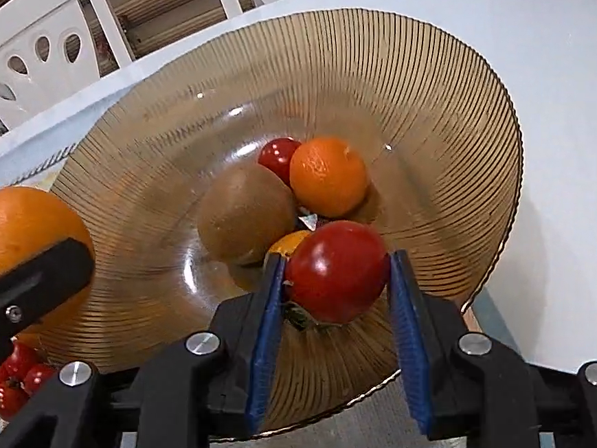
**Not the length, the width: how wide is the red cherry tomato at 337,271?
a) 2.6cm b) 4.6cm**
a

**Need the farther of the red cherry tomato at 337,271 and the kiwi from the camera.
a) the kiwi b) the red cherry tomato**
a

